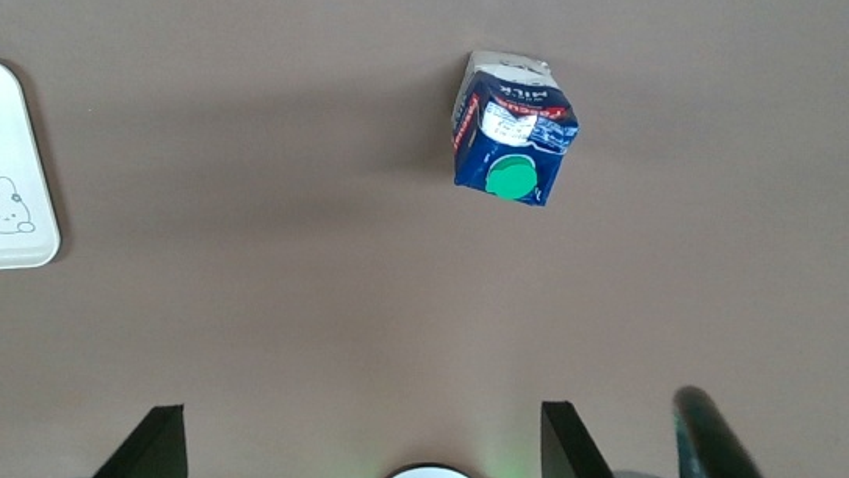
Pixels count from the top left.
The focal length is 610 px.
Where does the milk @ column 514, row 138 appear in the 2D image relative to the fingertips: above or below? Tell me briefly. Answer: The milk @ column 514, row 138 appears above the fingertips in the 2D image.
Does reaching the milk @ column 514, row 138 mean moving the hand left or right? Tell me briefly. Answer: Right, no doubt.
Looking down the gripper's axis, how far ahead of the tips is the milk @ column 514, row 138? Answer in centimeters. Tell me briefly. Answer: Still 23.9 centimetres.
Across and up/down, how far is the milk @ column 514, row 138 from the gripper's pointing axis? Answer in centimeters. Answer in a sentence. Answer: Move the gripper 8.5 centimetres to the right and 6.8 centimetres up.
